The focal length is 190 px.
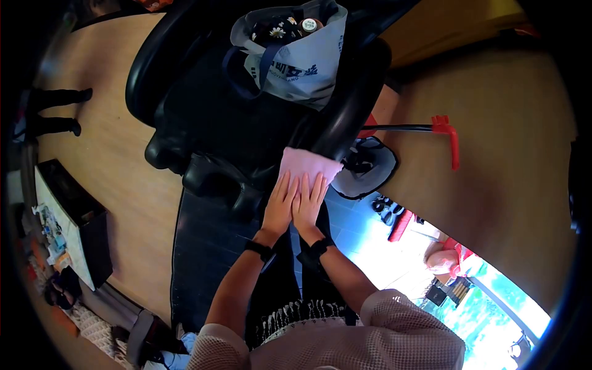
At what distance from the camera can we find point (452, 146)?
343mm

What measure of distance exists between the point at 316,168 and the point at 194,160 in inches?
19.21

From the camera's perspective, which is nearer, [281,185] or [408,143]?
[281,185]

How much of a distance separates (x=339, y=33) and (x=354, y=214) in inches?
42.45

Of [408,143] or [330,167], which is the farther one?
[408,143]

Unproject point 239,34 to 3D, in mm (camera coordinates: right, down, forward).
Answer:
(-144, -385, 354)

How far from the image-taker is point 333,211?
3.753 ft

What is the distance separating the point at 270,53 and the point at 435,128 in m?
0.439

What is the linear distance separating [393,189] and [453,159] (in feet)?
1.728

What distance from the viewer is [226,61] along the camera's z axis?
32.8 cm

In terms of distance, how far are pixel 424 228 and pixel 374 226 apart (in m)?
0.573

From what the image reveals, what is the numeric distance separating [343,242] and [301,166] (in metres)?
0.993

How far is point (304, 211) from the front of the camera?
476mm

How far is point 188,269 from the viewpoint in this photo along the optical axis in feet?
3.957

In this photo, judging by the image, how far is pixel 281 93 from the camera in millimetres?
455

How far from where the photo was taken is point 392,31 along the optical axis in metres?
0.607

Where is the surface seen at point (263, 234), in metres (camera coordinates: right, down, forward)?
(-0.075, 0.118, 0.438)

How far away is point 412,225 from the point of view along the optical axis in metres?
1.317

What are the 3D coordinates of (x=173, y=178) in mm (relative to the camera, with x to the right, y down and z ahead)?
(-779, -42, 1032)

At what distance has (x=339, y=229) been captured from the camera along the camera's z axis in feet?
3.975
